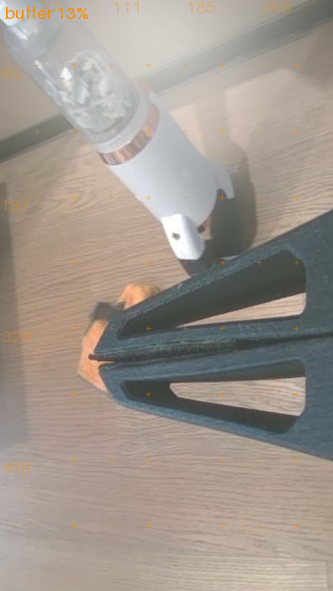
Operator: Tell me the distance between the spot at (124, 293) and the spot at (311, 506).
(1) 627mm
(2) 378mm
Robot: 2
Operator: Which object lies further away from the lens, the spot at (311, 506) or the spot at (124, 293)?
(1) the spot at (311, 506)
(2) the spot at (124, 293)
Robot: 2
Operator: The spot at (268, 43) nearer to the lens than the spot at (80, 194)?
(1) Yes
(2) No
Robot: 1
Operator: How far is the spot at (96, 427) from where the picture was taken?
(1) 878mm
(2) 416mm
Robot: 1
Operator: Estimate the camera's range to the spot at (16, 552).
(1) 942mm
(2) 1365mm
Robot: 1
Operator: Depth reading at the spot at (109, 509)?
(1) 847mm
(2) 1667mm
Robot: 1
